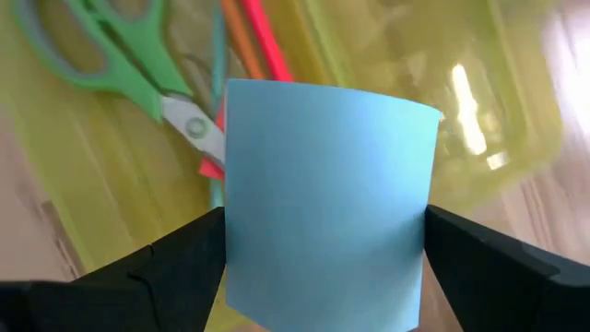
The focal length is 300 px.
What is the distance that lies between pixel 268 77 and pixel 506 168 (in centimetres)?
17.4

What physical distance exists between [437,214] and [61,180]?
0.620ft

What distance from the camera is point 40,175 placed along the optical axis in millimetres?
162

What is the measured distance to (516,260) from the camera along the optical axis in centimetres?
6.5

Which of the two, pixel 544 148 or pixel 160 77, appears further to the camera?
pixel 544 148

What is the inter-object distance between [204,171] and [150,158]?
35 mm

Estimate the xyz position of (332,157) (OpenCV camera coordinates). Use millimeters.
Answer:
(9, -3, 81)

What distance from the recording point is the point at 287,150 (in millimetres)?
82

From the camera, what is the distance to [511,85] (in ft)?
0.667

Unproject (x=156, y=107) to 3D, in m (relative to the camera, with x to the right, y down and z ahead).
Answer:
(-0.075, -0.031, 0.155)

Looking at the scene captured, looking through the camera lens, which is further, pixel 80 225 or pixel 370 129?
pixel 80 225

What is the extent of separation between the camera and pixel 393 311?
0.300ft

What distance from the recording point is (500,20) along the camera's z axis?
200 mm

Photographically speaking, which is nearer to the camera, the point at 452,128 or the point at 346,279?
the point at 346,279

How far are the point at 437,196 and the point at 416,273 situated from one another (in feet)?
0.378

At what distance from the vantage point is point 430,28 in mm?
192

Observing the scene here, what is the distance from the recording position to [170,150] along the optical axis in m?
0.171
